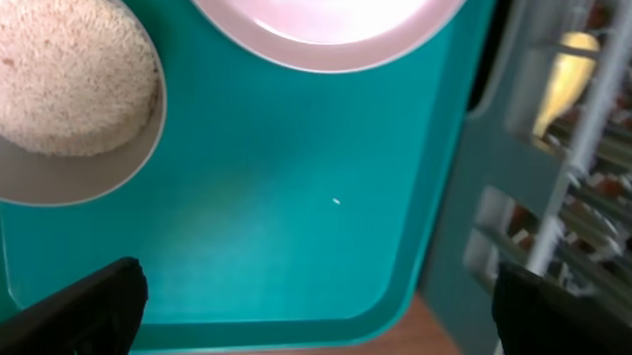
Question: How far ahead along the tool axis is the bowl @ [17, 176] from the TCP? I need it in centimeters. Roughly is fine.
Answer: Looks like 10 cm.

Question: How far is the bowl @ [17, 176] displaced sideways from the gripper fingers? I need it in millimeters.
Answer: Estimate: 160 mm to the left.

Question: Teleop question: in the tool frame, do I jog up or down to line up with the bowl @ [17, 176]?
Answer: Shift down.

